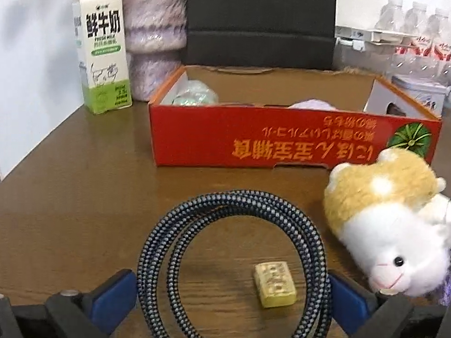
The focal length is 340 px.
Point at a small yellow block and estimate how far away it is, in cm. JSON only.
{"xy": [277, 291], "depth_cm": 20.8}
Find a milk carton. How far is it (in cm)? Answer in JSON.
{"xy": [97, 2], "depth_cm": 46.2}
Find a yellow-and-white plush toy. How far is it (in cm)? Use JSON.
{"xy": [371, 202], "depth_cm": 22.8}
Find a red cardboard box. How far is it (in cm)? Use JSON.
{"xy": [251, 127], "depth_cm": 34.6}
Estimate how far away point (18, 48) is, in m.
0.632
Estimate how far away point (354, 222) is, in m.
0.229
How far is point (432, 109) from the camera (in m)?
0.581
